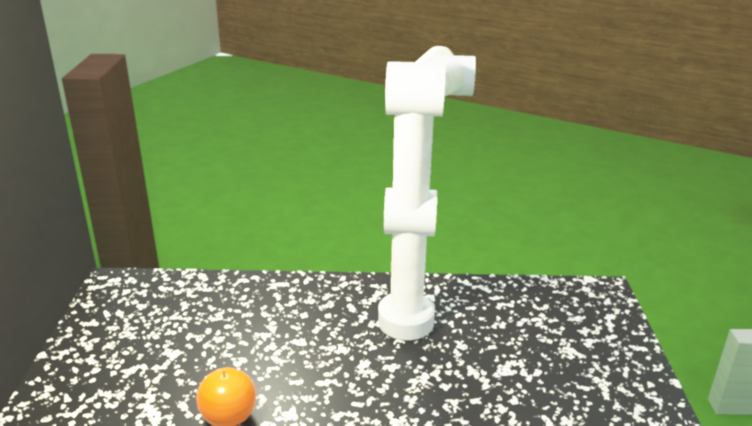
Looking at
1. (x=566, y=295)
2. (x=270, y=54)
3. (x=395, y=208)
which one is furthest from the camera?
(x=270, y=54)

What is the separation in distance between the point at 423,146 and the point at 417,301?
0.257m

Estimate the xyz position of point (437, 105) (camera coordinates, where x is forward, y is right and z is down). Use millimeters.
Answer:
(880, 75, -131)

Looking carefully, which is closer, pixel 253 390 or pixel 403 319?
pixel 253 390

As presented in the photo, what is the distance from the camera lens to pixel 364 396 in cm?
97.7

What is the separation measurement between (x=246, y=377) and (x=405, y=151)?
0.353 metres

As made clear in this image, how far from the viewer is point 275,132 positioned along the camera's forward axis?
12.375 ft

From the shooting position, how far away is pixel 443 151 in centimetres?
359.3

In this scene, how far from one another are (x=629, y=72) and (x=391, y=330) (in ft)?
9.948

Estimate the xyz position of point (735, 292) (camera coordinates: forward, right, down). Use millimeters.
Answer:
(2568, 1276, 282)

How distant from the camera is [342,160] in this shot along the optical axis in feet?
11.445

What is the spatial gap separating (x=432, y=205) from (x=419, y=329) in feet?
0.664

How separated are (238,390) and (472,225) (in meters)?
2.139

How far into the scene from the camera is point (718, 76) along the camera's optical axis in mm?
3486

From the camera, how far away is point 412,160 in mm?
937

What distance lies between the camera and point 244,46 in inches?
190.82

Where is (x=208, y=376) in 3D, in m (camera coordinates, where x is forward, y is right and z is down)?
(0.915, -0.211, 0.207)

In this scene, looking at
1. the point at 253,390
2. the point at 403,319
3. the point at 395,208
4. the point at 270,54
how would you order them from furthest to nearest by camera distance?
the point at 270,54 → the point at 403,319 → the point at 395,208 → the point at 253,390

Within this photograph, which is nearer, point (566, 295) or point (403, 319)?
point (403, 319)

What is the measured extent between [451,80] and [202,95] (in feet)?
11.258

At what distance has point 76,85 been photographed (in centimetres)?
202.0

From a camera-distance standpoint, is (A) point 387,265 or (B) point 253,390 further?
(A) point 387,265

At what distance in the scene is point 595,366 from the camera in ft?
3.400
